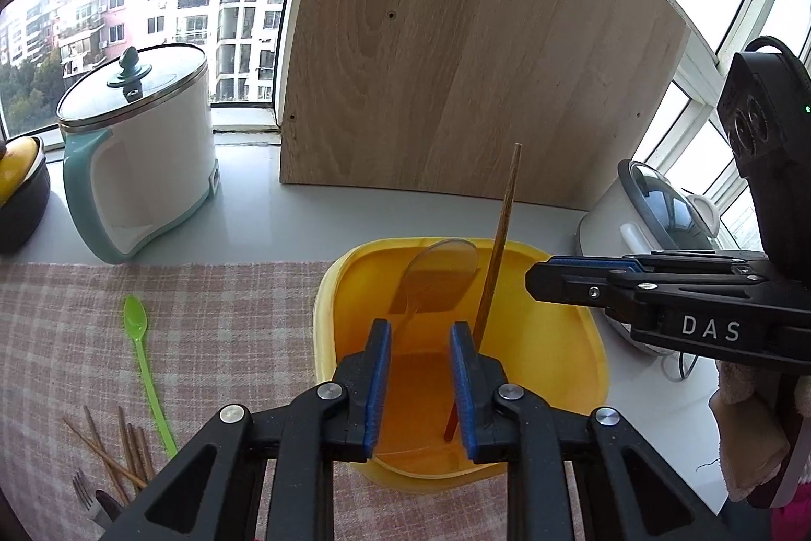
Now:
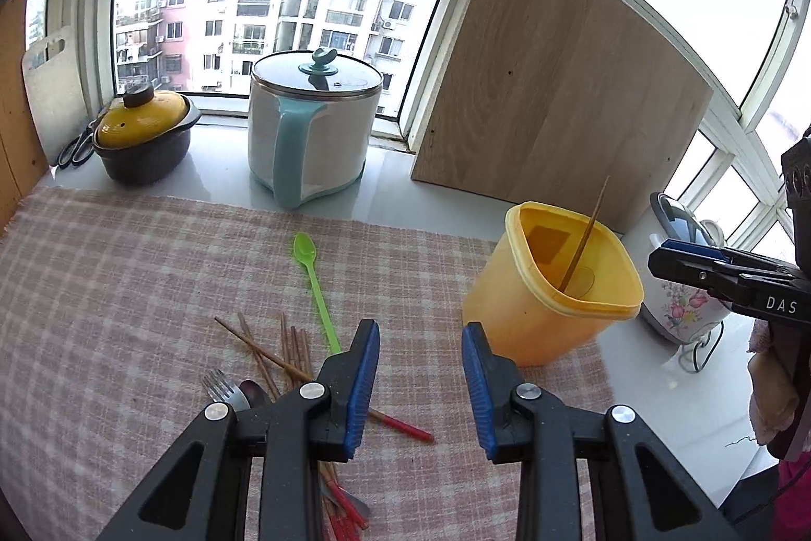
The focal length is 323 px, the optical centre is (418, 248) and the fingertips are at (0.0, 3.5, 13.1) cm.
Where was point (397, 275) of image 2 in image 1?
[241, 340]
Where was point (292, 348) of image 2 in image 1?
[132, 450]
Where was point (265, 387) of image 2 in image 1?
[117, 495]
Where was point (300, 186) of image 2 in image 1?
[108, 238]
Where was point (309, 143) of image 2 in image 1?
[100, 184]
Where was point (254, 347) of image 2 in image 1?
[99, 451]
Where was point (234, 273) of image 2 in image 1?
[77, 356]
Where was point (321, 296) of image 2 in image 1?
[151, 382]
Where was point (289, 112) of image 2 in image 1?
[74, 153]
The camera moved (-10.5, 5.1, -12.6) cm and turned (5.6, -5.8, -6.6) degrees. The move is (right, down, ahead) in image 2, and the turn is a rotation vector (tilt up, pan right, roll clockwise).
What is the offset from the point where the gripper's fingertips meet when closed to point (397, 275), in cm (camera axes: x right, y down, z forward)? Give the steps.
In image 1: (241, 340)
Lens distortion: too large to triangulate
Depth by eye ≈ 35.8 cm
Right of the camera = (x - centre x) * depth / focal length = (397 - 418) * 35.8 / 323 = -2.3 cm
Down from the camera = (y - centre y) * depth / focal length = (275 - 248) * 35.8 / 323 = 3.0 cm
From the fingertips = (right, down, depth) - fingertips = (-2.3, 3.0, 35.8) - (0.0, 3.5, 13.1) = (-2.3, -0.5, 22.7) cm
If I closed now, would that point be between the fingertips? no
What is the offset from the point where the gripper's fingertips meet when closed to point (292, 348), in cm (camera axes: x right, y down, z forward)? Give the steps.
In image 1: (132, 450)
Lens distortion: too large to triangulate
Depth by eye ≈ 26.3 cm
Right of the camera ≈ -11.3 cm
Down from the camera ≈ 9.0 cm
From the fingertips = (right, down, depth) - fingertips = (-11.3, 9.0, 26.3) - (0.0, 3.5, 13.1) = (-11.3, 5.5, 13.2) cm
If I closed now, would that point be between the fingertips? no
